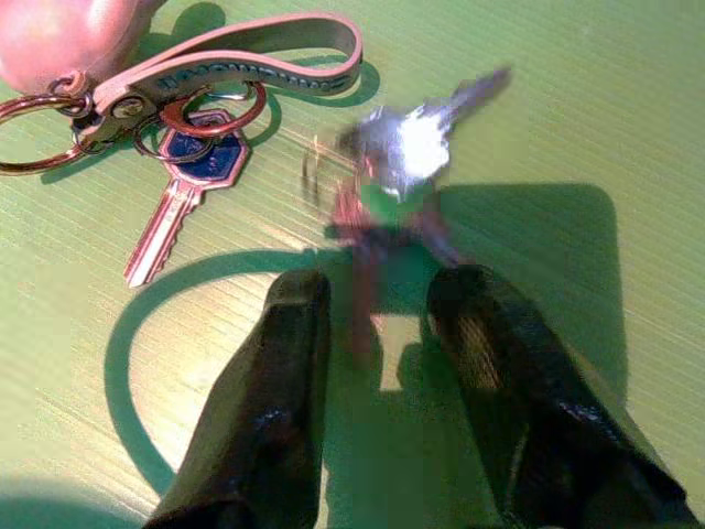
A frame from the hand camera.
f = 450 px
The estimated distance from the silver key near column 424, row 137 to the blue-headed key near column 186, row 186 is 6.2 cm.
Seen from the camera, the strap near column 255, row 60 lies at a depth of 9.7 cm.
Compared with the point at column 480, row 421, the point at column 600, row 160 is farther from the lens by 4.3 cm.
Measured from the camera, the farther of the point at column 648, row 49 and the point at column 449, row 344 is the point at column 648, row 49.
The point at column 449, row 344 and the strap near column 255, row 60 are 7.4 cm apart.
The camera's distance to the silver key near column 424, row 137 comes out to 11.6 cm.
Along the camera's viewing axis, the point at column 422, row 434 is 10.0 cm out.
